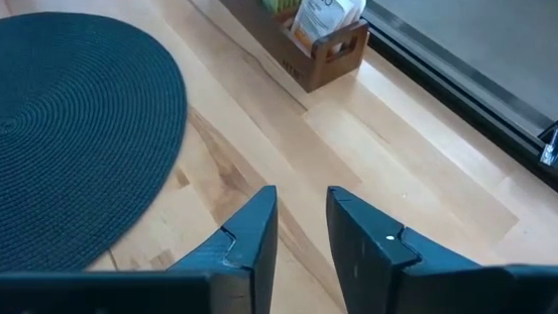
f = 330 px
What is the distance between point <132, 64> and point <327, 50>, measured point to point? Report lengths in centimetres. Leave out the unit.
23.0
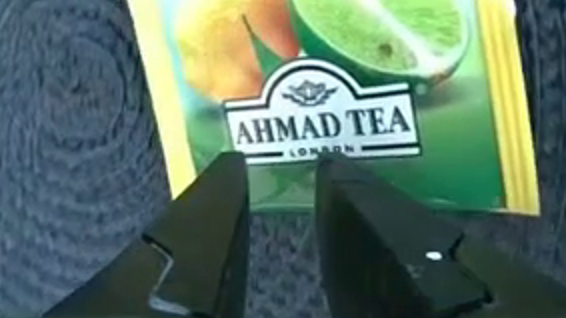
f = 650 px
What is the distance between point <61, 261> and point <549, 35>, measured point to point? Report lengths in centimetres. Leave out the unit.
10.9
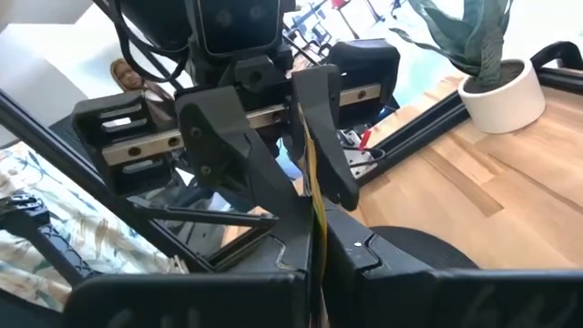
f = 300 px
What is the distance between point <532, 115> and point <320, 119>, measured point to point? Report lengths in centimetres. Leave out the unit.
43.4
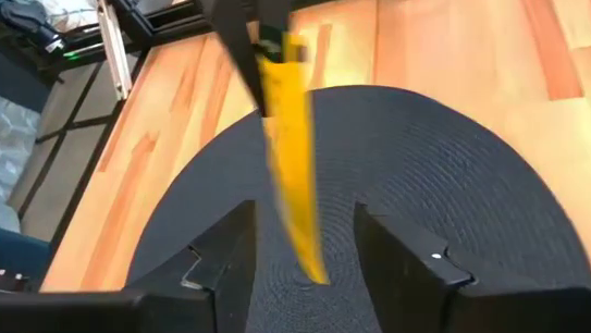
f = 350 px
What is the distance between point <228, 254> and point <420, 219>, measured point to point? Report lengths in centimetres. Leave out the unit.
23.9
